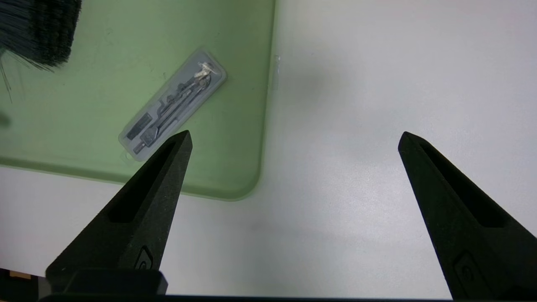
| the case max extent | 5 in. |
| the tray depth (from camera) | 10 in. |
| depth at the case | 10 in. |
